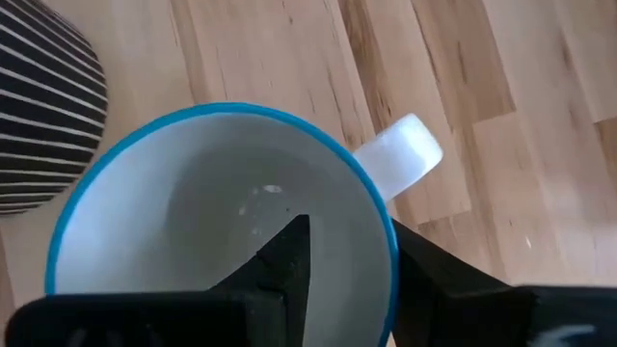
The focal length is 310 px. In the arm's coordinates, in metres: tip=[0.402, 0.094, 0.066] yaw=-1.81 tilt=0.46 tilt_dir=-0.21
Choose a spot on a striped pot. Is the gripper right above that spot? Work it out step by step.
Striped pot: at (52, 78)
Spot straight below the gripper: (335, 218)
Offset right in the image ≈ -0.131 m
Offset up in the image ≈ 0.065 m
Image right, in the arm's axes = (cos(yaw), sin(yaw)) = (cos(-1.81), sin(-1.81)) = (-0.237, -0.972)
Image up, in the arm's axes = (-sin(yaw), cos(yaw)) = (0.972, -0.237)
Move = offset right · image right + offset up · image up = -0.131 · (-0.237, -0.972) + 0.065 · (0.972, -0.237) = (0.094, 0.112) m
Target = tip + move = (0.402, 0.094) + (0.094, 0.112) = (0.496, 0.206) m
Distance to move = √(0.094² + 0.112²) = 0.146 m
Lined up (within 0.02 m)? 0.146 ≥ 0.02, so no
